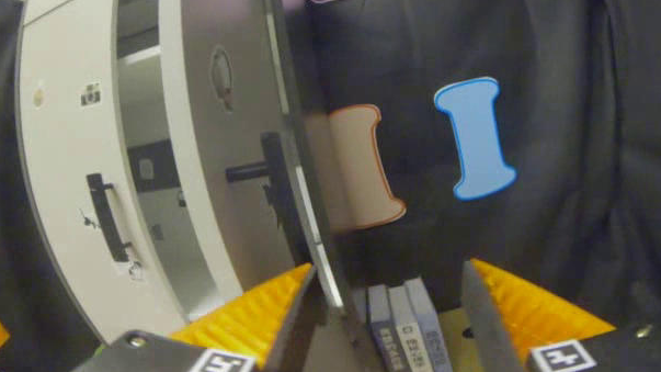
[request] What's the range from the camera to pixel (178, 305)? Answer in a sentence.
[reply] The scene depth at pixel (178, 305) is 18.6in.
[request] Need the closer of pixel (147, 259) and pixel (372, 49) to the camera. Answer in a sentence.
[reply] Of pixel (147, 259) and pixel (372, 49), the camera is closer to pixel (147, 259).
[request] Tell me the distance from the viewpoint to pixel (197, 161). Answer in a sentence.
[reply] By my estimate, pixel (197, 161) is 6.7in from the camera.
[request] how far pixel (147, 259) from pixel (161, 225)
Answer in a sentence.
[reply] The distance of pixel (147, 259) from pixel (161, 225) is about 13.3in.
